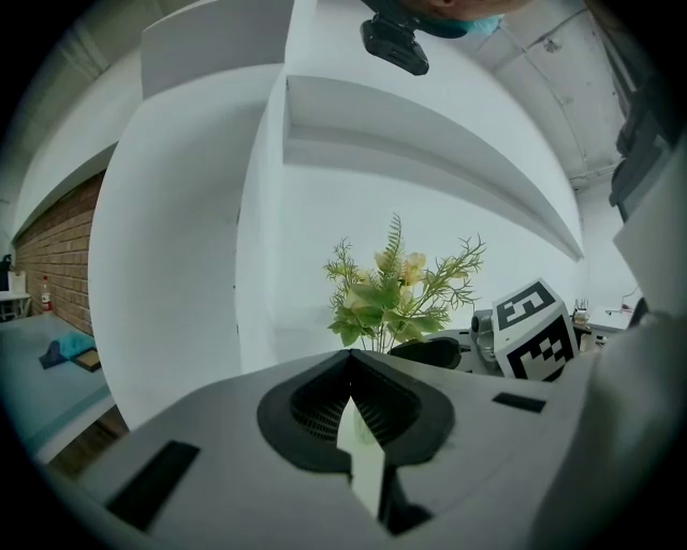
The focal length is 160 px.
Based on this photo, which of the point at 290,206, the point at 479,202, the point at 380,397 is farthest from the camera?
the point at 479,202

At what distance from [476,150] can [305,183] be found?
0.552 m

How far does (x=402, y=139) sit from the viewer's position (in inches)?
15.48

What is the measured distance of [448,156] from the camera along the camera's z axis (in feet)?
1.400

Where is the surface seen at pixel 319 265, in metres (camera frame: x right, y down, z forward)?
(-0.058, -0.017, 0.365)

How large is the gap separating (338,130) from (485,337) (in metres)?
0.558

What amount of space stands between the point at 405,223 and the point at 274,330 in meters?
0.424

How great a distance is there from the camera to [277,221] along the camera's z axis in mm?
344

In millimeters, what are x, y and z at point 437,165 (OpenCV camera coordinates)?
(315, -367, 449)

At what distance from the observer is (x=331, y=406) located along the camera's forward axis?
78 millimetres

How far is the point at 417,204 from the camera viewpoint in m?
0.424

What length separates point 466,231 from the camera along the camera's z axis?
18.15 inches

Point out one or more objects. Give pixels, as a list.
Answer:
- flowers (392, 292)
- curved shelf (429, 129)

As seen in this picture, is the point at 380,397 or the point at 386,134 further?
the point at 386,134

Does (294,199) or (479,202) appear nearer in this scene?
(294,199)

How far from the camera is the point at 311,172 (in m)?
0.363

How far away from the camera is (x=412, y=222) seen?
0.420 m

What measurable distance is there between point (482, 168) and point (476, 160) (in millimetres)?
60
